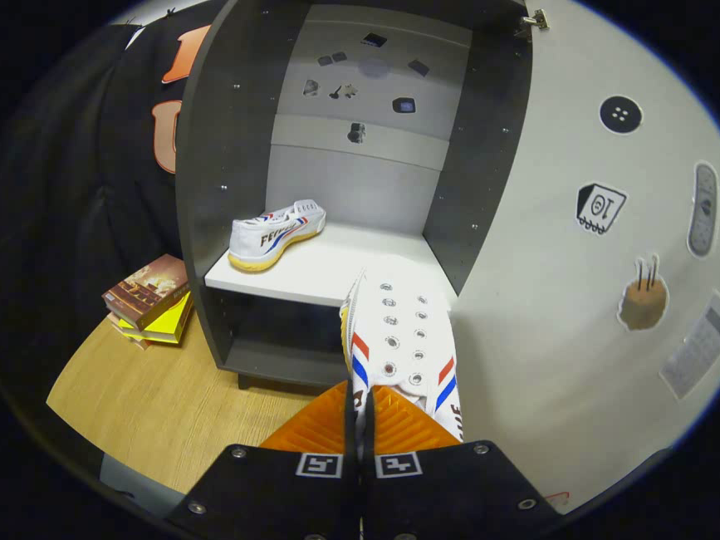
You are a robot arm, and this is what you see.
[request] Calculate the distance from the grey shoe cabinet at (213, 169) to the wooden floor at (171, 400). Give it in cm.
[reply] 47.4 cm
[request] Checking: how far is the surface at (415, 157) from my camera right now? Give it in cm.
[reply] 47.6 cm, roughly.
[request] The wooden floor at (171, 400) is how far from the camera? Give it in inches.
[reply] That's 14.5 in.
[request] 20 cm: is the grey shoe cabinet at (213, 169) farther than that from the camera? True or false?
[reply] true
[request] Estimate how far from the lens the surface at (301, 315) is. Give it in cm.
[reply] I'd estimate 51.6 cm.
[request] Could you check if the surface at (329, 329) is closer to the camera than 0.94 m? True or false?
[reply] true
